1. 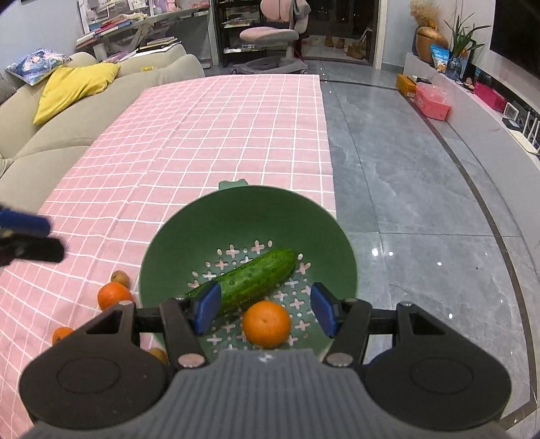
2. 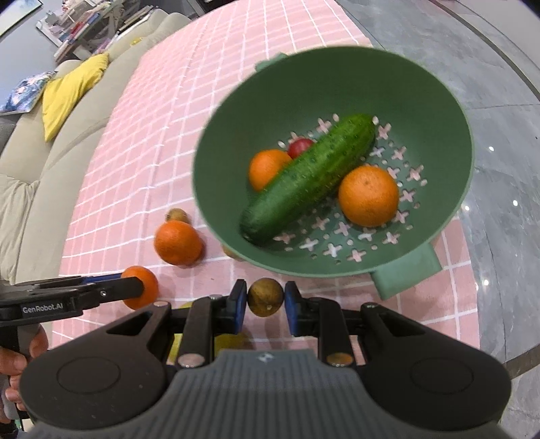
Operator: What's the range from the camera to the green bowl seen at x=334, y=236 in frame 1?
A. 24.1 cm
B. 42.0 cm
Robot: A
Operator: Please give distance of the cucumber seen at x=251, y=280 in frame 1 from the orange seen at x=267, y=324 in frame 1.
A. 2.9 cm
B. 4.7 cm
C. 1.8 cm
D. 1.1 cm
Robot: B
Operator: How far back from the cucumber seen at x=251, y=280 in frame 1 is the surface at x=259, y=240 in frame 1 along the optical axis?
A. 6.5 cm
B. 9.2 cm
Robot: A
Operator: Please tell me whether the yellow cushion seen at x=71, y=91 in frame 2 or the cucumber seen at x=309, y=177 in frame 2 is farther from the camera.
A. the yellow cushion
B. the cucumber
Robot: A
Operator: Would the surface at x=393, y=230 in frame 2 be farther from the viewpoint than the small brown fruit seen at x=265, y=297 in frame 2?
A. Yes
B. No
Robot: A
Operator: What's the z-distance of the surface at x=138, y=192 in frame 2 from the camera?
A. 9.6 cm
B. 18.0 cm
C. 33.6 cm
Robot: C
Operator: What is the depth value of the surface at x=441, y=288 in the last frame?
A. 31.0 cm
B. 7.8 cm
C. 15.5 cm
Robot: C
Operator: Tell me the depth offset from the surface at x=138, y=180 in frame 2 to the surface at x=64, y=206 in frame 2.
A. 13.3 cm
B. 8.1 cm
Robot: A
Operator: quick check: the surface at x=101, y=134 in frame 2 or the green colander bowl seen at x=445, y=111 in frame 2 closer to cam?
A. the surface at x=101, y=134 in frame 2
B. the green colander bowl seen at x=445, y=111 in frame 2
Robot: B
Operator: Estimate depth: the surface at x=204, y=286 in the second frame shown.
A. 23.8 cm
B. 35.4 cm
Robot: A
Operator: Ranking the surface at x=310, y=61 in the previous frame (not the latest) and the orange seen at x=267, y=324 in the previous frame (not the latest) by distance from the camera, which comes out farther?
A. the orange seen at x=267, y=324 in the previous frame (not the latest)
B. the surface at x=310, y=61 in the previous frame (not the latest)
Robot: B
